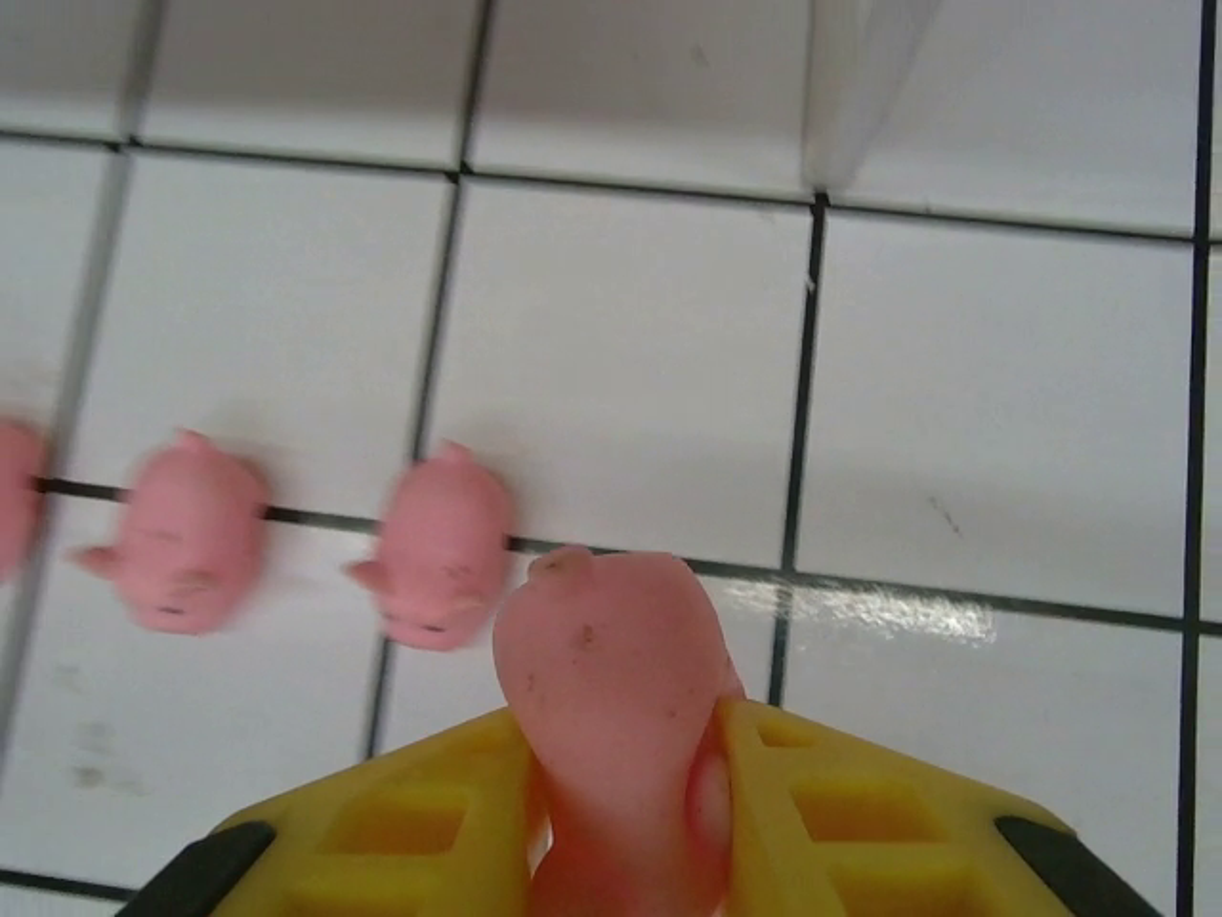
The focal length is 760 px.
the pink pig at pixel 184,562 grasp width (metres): 0.036
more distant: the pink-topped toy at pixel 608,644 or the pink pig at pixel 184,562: pink pig
